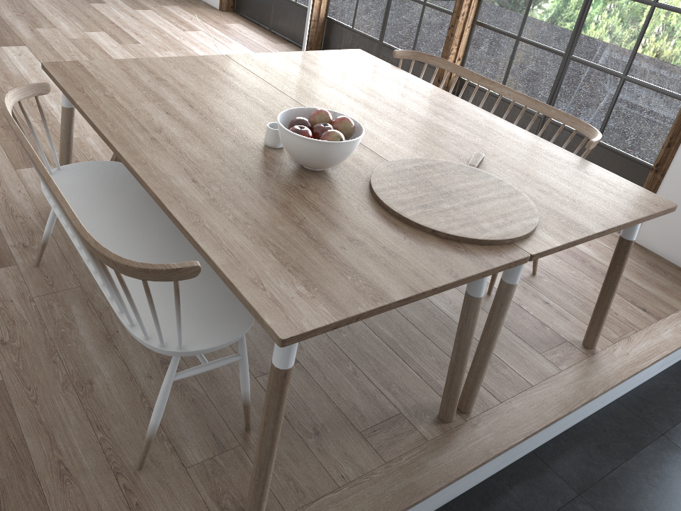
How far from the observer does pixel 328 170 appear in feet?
7.44

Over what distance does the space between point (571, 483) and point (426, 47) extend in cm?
364

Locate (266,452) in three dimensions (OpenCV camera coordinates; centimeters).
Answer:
(-21, 55, 177)

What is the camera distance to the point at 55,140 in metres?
3.71

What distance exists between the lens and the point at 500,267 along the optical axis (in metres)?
1.92

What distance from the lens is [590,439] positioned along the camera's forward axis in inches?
104

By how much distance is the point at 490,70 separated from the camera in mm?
4626

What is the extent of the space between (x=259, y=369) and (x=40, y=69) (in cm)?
355

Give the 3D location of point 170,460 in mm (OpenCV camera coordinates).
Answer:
(-545, 657, 2015)

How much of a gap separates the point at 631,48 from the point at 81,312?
342cm

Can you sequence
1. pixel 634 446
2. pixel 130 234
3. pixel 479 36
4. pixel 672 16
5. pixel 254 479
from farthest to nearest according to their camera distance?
1. pixel 479 36
2. pixel 672 16
3. pixel 634 446
4. pixel 130 234
5. pixel 254 479

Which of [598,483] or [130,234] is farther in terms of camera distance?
[598,483]

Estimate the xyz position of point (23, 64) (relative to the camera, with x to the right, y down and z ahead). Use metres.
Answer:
(-2.49, -1.50, 4.70)

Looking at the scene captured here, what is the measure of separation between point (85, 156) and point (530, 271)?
8.58 ft

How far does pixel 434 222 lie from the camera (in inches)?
80.1

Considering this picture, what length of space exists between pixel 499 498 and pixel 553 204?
42.3 inches

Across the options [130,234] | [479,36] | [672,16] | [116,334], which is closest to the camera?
[130,234]

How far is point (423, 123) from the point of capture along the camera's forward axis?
2853mm

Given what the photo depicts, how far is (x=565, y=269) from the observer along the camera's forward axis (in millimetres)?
3490

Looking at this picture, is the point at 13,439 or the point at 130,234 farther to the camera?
the point at 130,234

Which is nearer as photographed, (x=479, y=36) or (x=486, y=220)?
(x=486, y=220)

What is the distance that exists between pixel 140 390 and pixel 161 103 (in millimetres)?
1161

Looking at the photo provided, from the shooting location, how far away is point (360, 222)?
6.52 feet
